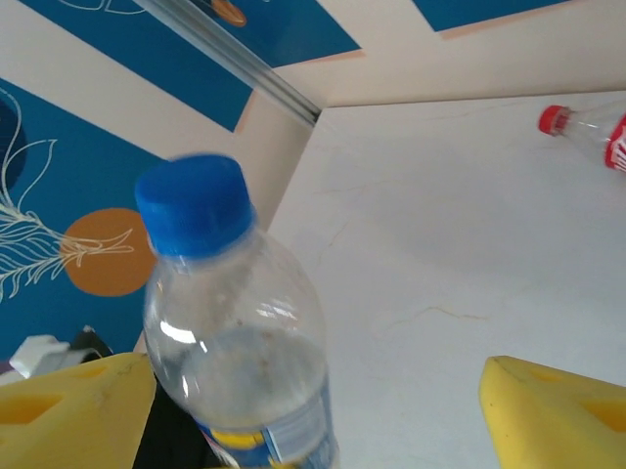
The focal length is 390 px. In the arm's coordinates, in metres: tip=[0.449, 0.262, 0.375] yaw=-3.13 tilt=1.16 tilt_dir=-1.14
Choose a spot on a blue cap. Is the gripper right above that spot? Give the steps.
Blue cap: pixel (179, 217)
Going straight down, the gripper lands at: (604, 434)
Offset right in the picture: about -0.012 m
Offset up in the picture: about 0.033 m
Picture right, in the arm's axes = (cos(yaw), sin(yaw)) = (cos(-3.13), sin(-3.13)) = (-1.000, -0.012)
Picture up, in the arm's axes = (-sin(yaw), cos(yaw)) = (0.012, -1.000)
Move = offset right * picture right + offset up * picture up = -0.012 * (-1.000, -0.012) + 0.033 * (0.012, -1.000) = (0.012, -0.033) m
New position = tip + move = (0.449, 0.262) + (0.012, -0.033) = (0.461, 0.229) m
Length of the move = sqrt(0.012^2 + (-0.033)^2) = 0.035 m
Lined up (within 0.02 m)? 0.035 >= 0.02, so no
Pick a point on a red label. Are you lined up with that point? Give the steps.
Red label: pixel (616, 147)
Going straight down, the gripper lands at: (604, 434)
Offset right in the picture: about 0.091 m
Offset up in the picture: about 0.223 m
Picture right, in the arm's axes = (cos(yaw), sin(yaw)) = (cos(-3.13), sin(-3.13)) = (-1.000, -0.012)
Picture up, in the arm's axes = (-sin(yaw), cos(yaw)) = (0.012, -1.000)
Move = offset right * picture right + offset up * picture up = 0.091 * (-1.000, -0.012) + 0.223 * (0.012, -1.000) = (-0.088, -0.224) m
New position = tip + move = (0.449, 0.262) + (-0.088, -0.224) = (0.361, 0.038) m
Length of the move = sqrt((-0.088)^2 + (-0.224)^2) = 0.241 m
Lined up (within 0.02 m)? 0.241 >= 0.02, so no
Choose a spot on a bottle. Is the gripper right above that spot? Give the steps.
Bottle: pixel (597, 131)
Going straight down, the gripper lands at: (604, 434)
Offset right in the picture: about 0.084 m
Offset up in the picture: about 0.264 m
Picture right, in the arm's axes = (cos(yaw), sin(yaw)) = (cos(-3.13), sin(-3.13)) = (-1.000, -0.012)
Picture up, in the arm's axes = (-sin(yaw), cos(yaw)) = (0.012, -1.000)
Move = offset right * picture right + offset up * picture up = 0.084 * (-1.000, -0.012) + 0.264 * (0.012, -1.000) = (-0.081, -0.265) m
New position = tip + move = (0.449, 0.262) + (-0.081, -0.265) = (0.368, -0.003) m
Length of the move = sqrt((-0.081)^2 + (-0.265)^2) = 0.277 m
Lined up (within 0.02 m)? 0.277 >= 0.02, so no
